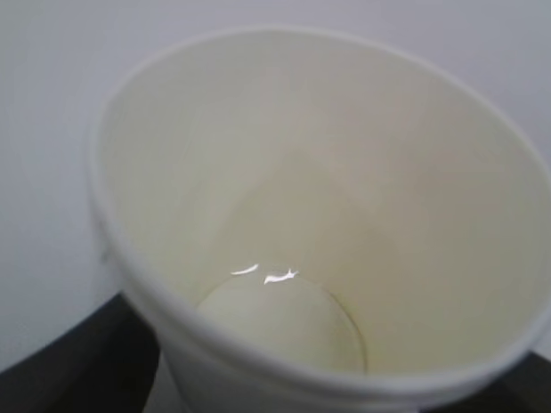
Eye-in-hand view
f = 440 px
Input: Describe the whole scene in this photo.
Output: A white, round-rimmed cup fills most of the view, seen at an angle from above so that its inside and bottom are visible. Two small bright glints show near the bottom, and dark shapes, probably gripper fingers, sit at the lower left and lower right. The background is a plain, pale grey surface, and the image is rather blurry.
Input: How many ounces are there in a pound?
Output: 16 ounces
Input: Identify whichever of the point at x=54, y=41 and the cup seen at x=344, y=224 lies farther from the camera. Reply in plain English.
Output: The point at x=54, y=41 sits farther back.
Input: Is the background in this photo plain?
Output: Yes, it's plain.
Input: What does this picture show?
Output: It shows a blurry close-up looking down into a white cup against a plain pale grey background.
